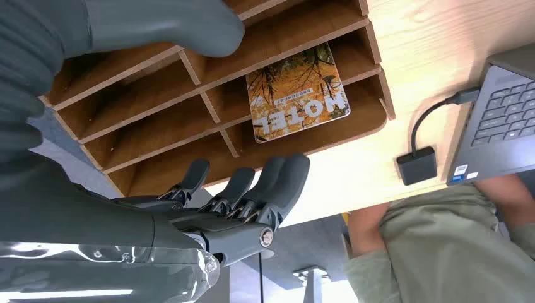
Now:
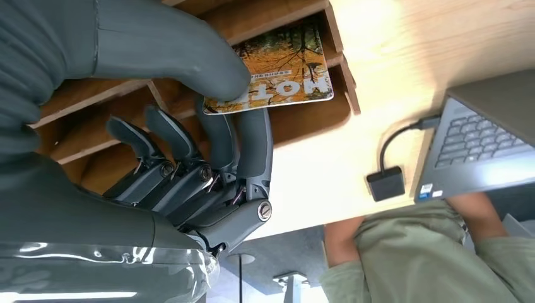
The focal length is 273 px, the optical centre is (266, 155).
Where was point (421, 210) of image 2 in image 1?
[449, 197]
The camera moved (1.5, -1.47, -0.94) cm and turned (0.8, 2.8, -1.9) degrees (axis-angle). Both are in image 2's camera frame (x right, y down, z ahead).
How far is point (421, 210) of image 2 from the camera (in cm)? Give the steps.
In image 1: (449, 197)
Lens distortion: small
Without the rotation = (449, 197) rotated by (-0.8, -2.8, 1.9) degrees = (429, 205)
Parallax in x = 429 − 421 = 8 px, too small to triangulate
Depth ≈ 67.0 cm
